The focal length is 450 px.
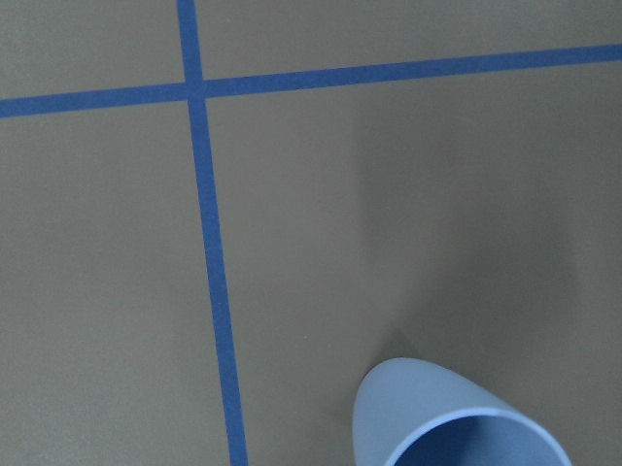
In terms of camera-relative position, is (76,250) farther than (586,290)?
No

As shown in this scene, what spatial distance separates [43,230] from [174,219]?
2.87 inches

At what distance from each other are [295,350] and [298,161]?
0.364 feet

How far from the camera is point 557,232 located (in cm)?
27.5

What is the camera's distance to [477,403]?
0.169m

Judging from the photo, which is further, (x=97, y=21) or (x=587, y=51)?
(x=587, y=51)

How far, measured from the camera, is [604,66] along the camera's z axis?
0.901 feet

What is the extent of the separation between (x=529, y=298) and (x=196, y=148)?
217 mm

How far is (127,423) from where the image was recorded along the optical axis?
0.850 ft

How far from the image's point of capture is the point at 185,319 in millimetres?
260

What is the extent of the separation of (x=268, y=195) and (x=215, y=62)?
82 millimetres

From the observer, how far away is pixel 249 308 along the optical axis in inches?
10.35

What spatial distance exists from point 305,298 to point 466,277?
0.321 feet

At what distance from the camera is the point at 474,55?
0.269m

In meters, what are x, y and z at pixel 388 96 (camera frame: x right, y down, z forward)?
(0.045, -0.082, 0.266)

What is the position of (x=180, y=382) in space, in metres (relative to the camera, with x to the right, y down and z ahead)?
(-0.076, 0.085, 0.261)

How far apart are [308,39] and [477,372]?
0.728 ft

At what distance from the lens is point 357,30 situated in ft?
0.865

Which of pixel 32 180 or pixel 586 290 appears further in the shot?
pixel 586 290

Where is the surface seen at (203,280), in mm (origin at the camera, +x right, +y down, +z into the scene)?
(-62, 26, 260)

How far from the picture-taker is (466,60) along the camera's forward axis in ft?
0.881
